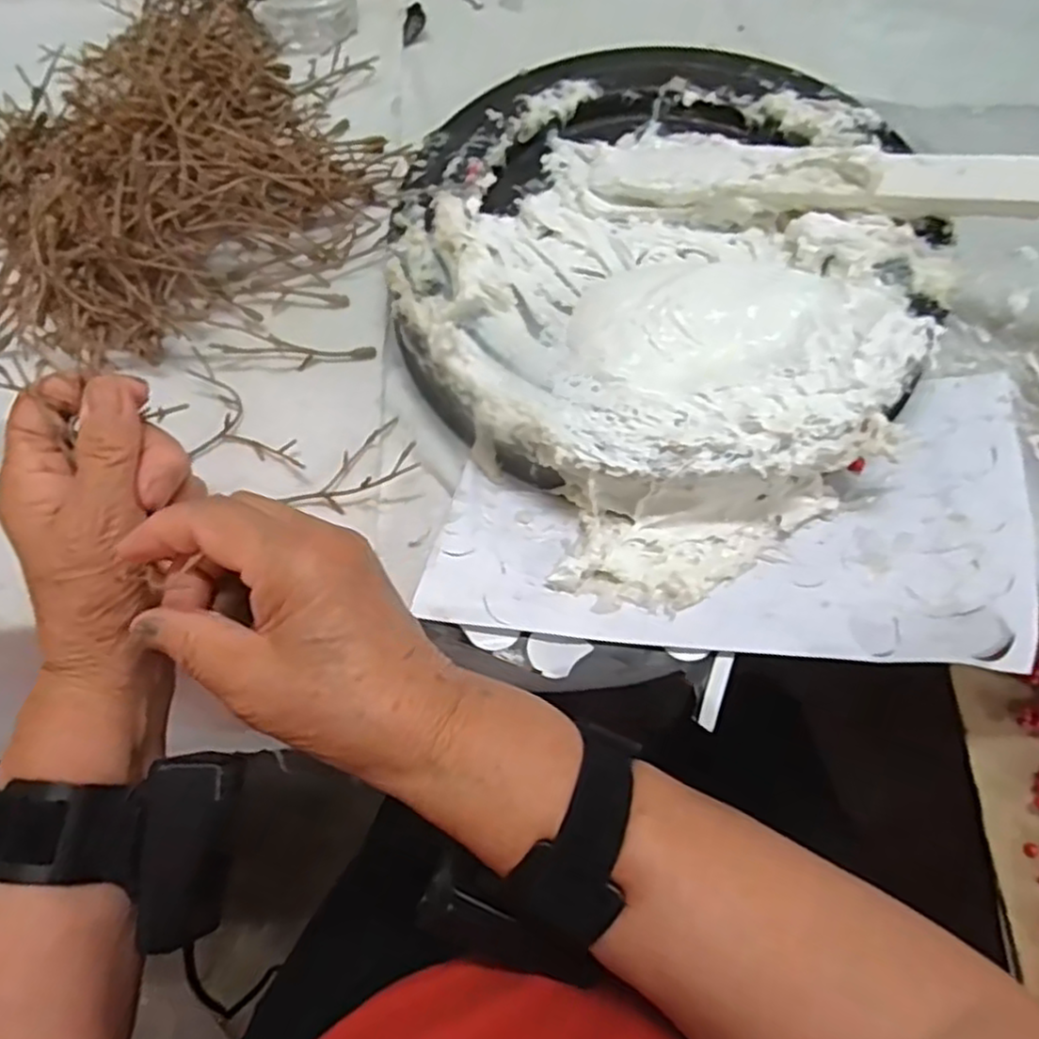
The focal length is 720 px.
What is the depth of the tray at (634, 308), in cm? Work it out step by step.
Endpoints: (667, 46), (667, 610)
Real span: about 29.1 cm
Apparent span = 610 - 46 = 564 px
Distance = focal length * real span / apparent span = 720 * 29.1 / 564 = 37.1 cm
